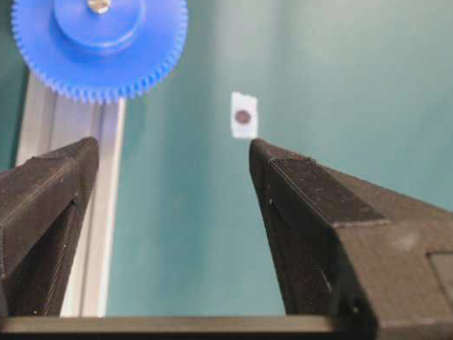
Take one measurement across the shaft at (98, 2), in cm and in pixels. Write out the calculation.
Real size ≈ 1.3 cm
Opposite edges: (87, 0), (109, 5)
Apparent size = sqrt((109 - 87)^2 + (5 - 0)^2) = 23 px
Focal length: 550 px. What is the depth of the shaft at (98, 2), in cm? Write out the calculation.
Depth = focal length * real size / apparent size = 550 * 1.3 / 23 = 31.1 cm
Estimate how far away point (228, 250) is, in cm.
34.4
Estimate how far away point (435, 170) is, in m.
0.371
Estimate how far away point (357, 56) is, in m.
0.395
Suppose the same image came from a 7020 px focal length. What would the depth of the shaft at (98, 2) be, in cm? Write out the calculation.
Depth = focal length * real size / apparent size = 7020 * 1.3 / 23 = 396.8 cm
